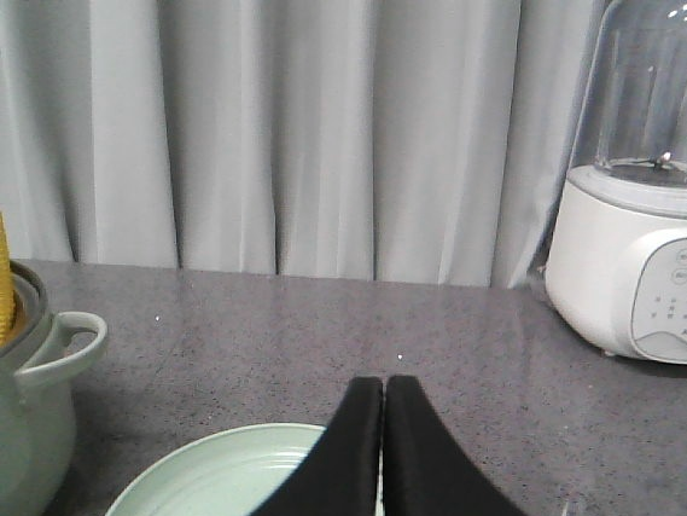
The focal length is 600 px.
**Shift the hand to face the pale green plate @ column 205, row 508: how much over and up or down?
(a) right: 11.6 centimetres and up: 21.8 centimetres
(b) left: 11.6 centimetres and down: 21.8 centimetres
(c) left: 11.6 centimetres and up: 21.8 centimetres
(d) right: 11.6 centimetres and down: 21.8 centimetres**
(b)

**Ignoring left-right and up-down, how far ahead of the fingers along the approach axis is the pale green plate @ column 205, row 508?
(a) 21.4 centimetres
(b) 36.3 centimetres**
(a)

